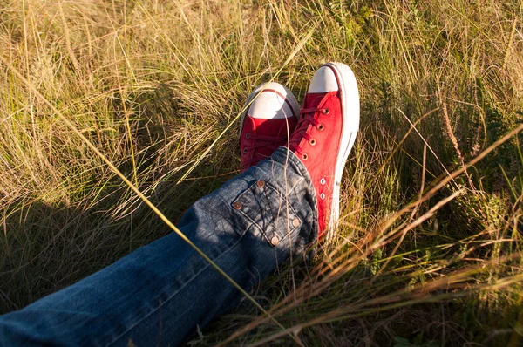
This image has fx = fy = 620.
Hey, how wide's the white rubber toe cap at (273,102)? Best guess: 7.4 cm.
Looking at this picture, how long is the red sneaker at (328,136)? Maybe 26.3 cm.
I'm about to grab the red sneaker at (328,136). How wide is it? It measures about 9.3 cm.
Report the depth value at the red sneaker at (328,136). I'd say 93.4 cm.
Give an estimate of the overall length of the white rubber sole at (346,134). About 26.0 cm.
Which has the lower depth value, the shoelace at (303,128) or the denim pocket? the denim pocket
